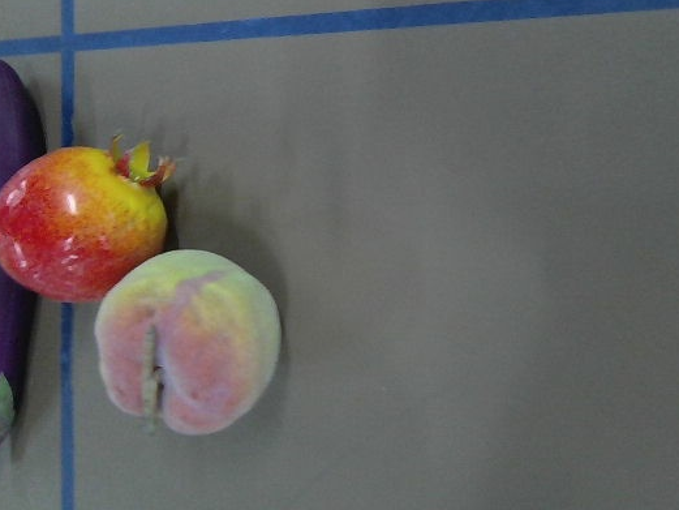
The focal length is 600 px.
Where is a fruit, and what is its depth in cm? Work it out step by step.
Position in the image: (189, 326)
Endpoints: (101, 306), (272, 372)
Size in the image = √((272 − 101)² + (372 − 306)²) = 183 px
True size ≈ 7.9 cm
Depth = focal length × true size ÷ size in the image = 600 × 7.9 ÷ 183 = 25.9 cm
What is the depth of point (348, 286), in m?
0.292
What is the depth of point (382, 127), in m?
0.284
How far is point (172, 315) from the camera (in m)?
0.247
